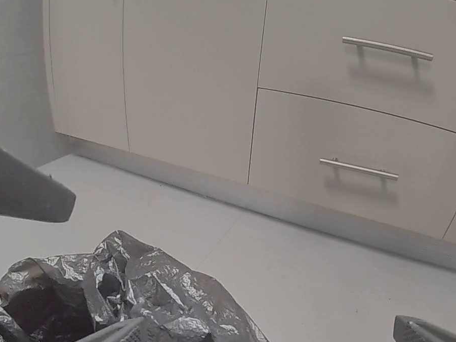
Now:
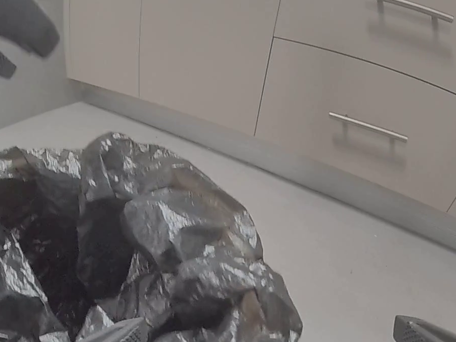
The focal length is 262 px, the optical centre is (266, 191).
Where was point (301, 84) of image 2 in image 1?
[289, 132]
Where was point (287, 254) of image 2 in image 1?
[292, 301]
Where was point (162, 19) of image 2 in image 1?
[145, 74]
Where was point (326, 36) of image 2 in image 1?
[310, 84]
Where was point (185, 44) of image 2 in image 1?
[170, 99]
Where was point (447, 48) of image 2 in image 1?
[428, 85]
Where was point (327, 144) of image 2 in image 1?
[320, 187]
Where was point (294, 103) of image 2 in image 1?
[284, 151]
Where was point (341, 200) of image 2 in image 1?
[339, 236]
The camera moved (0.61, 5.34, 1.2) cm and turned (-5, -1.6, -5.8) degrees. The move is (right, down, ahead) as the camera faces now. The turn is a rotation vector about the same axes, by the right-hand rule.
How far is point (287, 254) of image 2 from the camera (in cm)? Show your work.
In image 1: (292, 301)
Lens distortion: too large to triangulate
Depth by eye: about 47.6 cm
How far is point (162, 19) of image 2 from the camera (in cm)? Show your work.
In image 1: (145, 74)
Lens distortion: too large to triangulate
Depth by eye: about 53.8 cm
